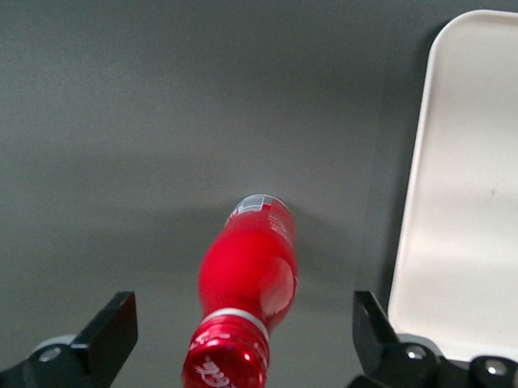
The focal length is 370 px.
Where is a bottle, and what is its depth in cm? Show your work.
Pixel: (247, 281)
Edge pixels: (199, 292), (289, 307)
Span in pixels = sqrt((289 - 199)^2 + (307 - 292)^2) = 91 px
Real span: about 4.1 cm
Depth = focal length * real span / span in pixels = 370 * 4.1 / 91 = 16.7 cm
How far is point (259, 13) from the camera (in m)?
0.276
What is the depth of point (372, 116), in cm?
28.1
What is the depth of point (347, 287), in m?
0.295
